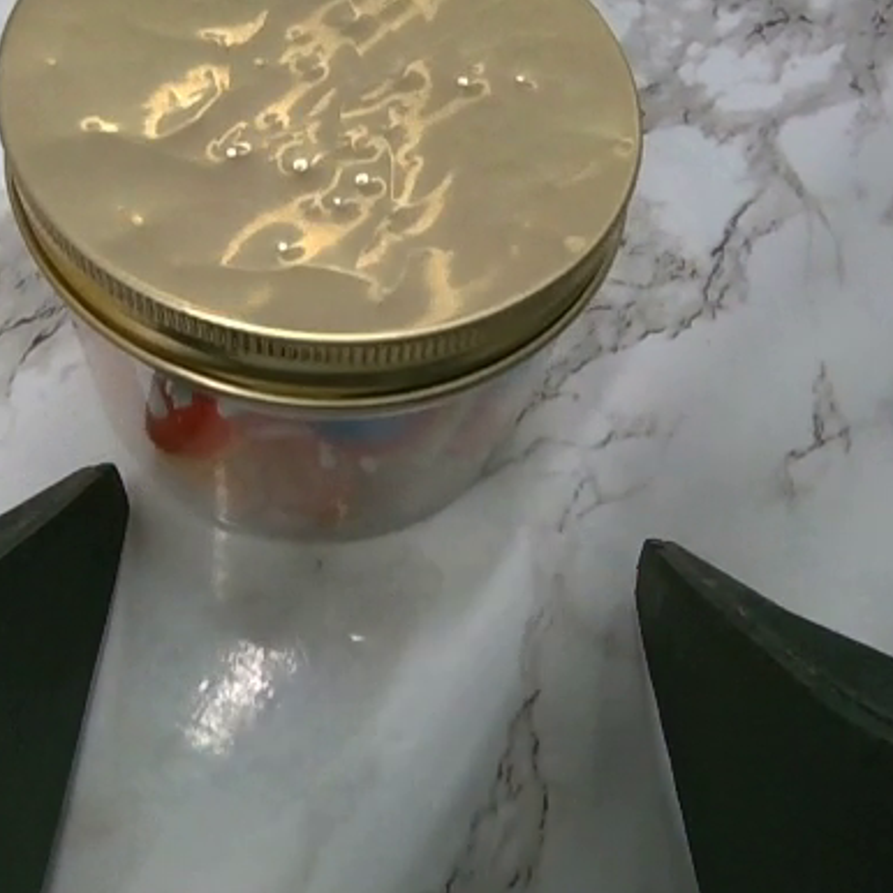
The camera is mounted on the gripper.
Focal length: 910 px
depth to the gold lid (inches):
4.4
